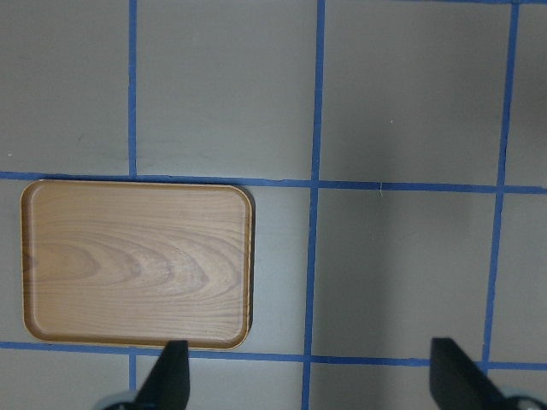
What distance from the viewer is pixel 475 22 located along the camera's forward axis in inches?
19.66

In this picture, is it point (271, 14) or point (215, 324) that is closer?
point (271, 14)

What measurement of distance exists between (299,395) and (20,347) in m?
0.398

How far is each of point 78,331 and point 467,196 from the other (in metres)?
0.559

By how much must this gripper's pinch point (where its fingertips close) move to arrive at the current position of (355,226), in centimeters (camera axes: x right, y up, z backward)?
(9.2, 2.9, -36.5)

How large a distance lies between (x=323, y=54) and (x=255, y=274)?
30.3 centimetres

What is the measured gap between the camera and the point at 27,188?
0.530 m

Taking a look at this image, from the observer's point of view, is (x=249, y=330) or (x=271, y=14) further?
(x=249, y=330)

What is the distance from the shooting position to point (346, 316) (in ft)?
1.759

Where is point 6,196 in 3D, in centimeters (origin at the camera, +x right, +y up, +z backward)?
(-36.8, 1.0, -53.5)

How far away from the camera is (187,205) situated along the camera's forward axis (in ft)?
1.734

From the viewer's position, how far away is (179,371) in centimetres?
13.4

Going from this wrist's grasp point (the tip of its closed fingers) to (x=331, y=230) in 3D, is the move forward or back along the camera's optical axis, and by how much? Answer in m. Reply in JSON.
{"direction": "forward", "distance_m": 0.367}

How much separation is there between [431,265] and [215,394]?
34.5 cm

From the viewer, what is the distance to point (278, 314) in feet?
1.767

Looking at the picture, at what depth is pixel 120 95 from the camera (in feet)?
1.707

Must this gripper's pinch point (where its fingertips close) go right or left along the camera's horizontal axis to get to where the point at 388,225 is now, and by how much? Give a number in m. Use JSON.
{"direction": "right", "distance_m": 0.135}

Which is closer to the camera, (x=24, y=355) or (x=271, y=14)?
(x=271, y=14)

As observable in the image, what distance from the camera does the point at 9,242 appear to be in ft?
1.773

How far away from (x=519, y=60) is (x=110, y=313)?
63.4 centimetres

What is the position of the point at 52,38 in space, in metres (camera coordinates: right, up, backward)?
(-0.295, 0.217, -0.516)

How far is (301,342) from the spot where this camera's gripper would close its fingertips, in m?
0.403

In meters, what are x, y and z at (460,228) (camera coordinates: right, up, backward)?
(0.241, -0.032, -0.522)

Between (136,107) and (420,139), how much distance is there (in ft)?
1.231

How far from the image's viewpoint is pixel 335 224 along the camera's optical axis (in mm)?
526
